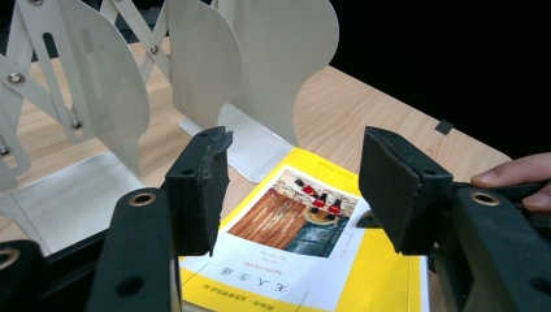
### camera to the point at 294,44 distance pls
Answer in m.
Roughly 0.30 m.

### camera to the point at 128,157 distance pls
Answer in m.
Roughly 0.25 m.

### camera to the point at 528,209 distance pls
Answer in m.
Roughly 0.17 m.

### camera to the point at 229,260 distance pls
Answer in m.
Roughly 0.24 m.

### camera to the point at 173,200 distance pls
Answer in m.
Roughly 0.08 m.

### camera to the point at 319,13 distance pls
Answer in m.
Roughly 0.27 m.

